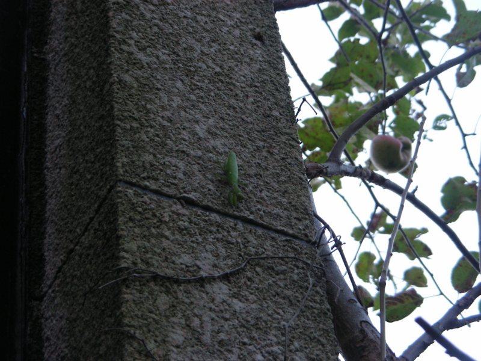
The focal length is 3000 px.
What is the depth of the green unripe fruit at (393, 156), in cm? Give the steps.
Edges: (370, 154), (411, 154)
Actual size ≈ 5.7 cm
Size in the image = 411 − 370 = 41 px
Depth = focal length × actual size / size in the image = 3000 × 5.7 / 41 = 417.1 cm
